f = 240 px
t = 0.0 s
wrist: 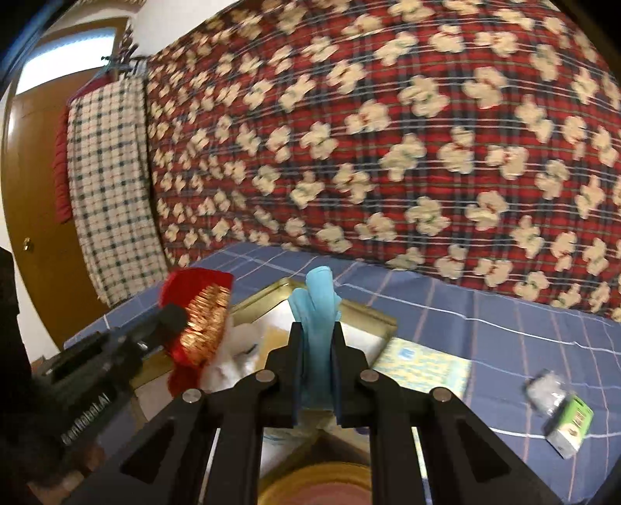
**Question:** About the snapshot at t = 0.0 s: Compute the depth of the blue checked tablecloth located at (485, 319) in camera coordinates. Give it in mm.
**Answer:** About 303 mm.

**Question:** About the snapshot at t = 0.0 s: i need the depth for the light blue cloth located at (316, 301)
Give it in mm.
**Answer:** About 117 mm.

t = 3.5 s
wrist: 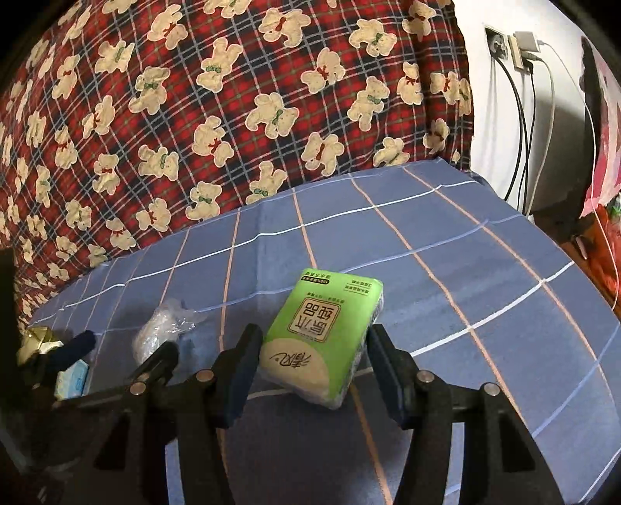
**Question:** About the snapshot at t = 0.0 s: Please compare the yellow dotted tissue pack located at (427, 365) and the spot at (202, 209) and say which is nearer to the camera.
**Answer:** The yellow dotted tissue pack located at (427, 365).

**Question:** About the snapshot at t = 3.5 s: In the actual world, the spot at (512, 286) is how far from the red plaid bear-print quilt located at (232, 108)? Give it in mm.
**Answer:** About 380 mm.

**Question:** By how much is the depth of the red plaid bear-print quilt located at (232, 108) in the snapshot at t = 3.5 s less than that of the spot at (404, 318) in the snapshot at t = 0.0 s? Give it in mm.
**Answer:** 76 mm.

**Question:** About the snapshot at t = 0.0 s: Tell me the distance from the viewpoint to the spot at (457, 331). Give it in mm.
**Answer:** About 294 mm.

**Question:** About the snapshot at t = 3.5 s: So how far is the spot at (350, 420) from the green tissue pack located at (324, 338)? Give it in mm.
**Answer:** About 57 mm.

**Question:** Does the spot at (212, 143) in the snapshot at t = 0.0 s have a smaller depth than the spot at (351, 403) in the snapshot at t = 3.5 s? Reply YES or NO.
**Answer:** NO.

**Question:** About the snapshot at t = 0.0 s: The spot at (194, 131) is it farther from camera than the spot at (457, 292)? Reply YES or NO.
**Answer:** YES.

